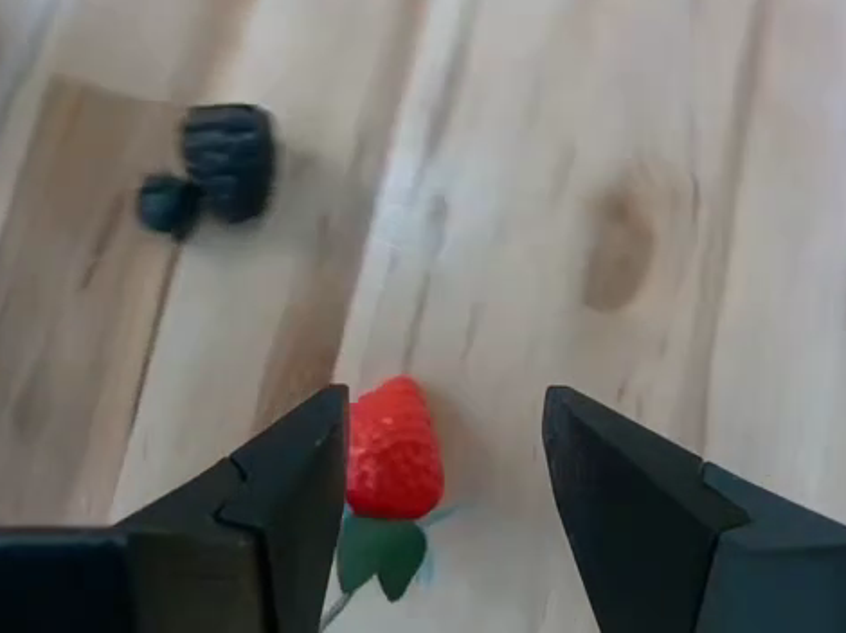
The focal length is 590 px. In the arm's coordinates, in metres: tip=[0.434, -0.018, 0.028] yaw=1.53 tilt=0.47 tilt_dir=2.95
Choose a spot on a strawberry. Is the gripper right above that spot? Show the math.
Strawberry: at (395, 477)
Where the gripper would land: (436, 409)
Error right in the image ≈ -0.012 m
Error up in the image ≈ -0.011 m
Image right, in the arm's axes = (cos(yaw), sin(yaw)) = (cos(1.53), sin(1.53)) = (0.041, 0.999)
Image up, in the arm's axes = (-sin(yaw), cos(yaw)) = (-0.999, 0.041)
Move = error right * image right + error up * image up = -0.012 * (0.041, 0.999) + (-0.011) * (-0.999, 0.041) = (0.010, -0.012) m
Target = tip + move = (0.434, -0.018) + (0.010, -0.012) = (0.444, -0.030) m
Length of the move = sqrt(0.010^2 + (-0.012)^2) = 0.016 m
Lined up (within 0.02 m)? 0.016 < 0.02, so yes
